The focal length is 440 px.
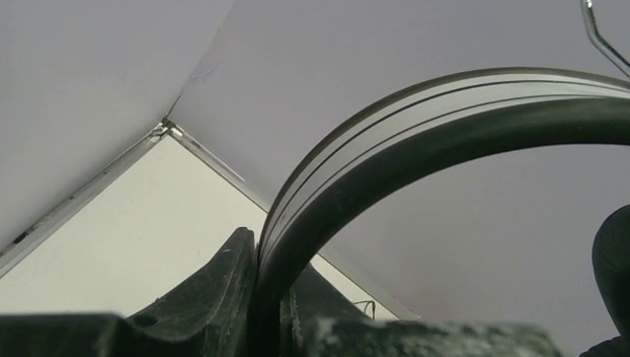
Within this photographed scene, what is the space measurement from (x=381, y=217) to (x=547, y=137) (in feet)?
2.73

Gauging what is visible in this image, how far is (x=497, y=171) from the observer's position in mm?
776

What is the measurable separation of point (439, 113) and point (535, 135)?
0.053ft

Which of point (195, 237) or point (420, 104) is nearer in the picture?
point (420, 104)

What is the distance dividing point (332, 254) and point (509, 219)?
370 mm

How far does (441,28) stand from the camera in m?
0.68

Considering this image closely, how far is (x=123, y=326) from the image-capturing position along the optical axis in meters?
0.03

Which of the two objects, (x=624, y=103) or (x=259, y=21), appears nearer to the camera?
(x=624, y=103)

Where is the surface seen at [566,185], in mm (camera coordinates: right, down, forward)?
(416, 11, 754)

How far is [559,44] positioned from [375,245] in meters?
0.50

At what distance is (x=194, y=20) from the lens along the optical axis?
640 mm

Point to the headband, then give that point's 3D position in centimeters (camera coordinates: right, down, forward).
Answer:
(464, 117), at (2.6, -1.1, 7.8)

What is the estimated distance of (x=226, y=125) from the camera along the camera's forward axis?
882 millimetres

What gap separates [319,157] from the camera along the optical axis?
0.10m

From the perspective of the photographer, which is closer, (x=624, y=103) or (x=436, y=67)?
(x=624, y=103)

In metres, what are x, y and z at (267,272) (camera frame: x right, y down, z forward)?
(-0.010, 0.019, 0.089)

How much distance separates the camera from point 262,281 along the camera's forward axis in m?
0.09

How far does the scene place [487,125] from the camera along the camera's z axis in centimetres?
7.5
